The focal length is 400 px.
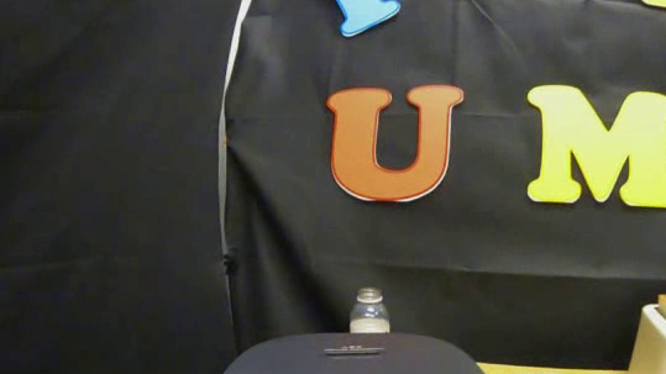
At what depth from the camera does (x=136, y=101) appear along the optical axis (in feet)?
2.703

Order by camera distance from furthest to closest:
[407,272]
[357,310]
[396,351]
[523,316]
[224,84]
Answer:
[224,84] → [407,272] → [523,316] → [357,310] → [396,351]

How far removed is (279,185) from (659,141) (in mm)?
842

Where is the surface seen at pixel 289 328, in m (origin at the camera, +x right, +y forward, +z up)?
(-0.119, 0.905, -0.384)

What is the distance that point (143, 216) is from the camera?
2.756 feet

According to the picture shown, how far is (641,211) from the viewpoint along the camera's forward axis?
23.46 inches

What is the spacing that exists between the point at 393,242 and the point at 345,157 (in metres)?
0.238

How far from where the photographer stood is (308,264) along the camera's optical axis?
0.873 meters

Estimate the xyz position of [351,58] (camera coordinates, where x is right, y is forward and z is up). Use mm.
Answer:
(29, 911, 352)

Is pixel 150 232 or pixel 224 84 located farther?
pixel 224 84

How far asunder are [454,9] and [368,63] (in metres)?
0.250

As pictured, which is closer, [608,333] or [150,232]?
[608,333]

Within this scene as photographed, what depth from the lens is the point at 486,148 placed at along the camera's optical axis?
2.478ft

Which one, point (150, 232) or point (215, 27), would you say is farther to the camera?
point (215, 27)

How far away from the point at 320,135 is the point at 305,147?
1.84 inches

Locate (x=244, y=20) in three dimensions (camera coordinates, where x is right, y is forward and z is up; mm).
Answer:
(-280, 1027, 543)

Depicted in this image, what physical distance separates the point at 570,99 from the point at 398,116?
370 millimetres

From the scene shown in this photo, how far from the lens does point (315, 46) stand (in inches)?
37.59

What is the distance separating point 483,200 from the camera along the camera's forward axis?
0.745 meters

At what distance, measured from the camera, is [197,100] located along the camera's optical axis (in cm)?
93.7

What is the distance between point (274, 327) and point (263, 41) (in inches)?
33.16

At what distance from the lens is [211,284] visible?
0.951 m

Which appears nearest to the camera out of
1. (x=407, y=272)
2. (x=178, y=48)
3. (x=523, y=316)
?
(x=523, y=316)
